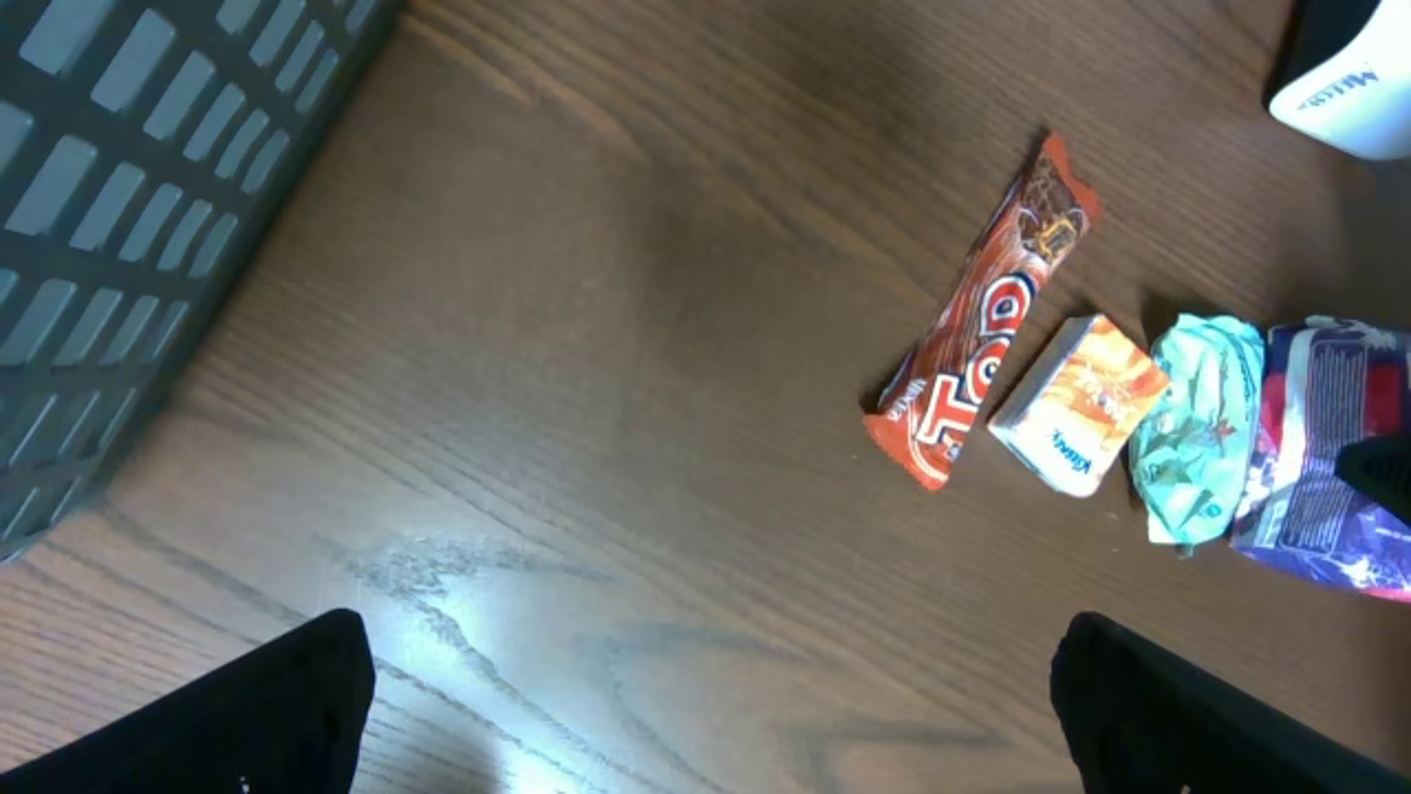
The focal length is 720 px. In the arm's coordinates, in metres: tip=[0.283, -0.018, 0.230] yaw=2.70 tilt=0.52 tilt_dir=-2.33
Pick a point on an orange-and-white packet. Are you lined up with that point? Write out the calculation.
Orange-and-white packet: pixel (922, 417)
Spot straight below the gripper: (616, 487)
Error right in the picture ≈ 0.139 m
Error up in the picture ≈ 0.034 m
Picture right, in the arm's axes = (cos(yaw), sin(yaw)) = (cos(2.70), sin(2.70)) = (-0.904, 0.427)
Picture up, in the arm's axes = (-sin(yaw), cos(yaw)) = (-0.427, -0.904)
Move = error right × picture right + error up × picture up = 0.139 × (-0.904, 0.427) + 0.034 × (-0.427, -0.904) = (-0.140, 0.029) m
Goal = tip + move = (0.283, -0.018) + (-0.140, 0.029) = (0.143, 0.011) m
Distance to move = √((-0.140)² + 0.029²) = 0.143 m
Lined up (within 0.02 m)? 0.143 ≥ 0.02, so no
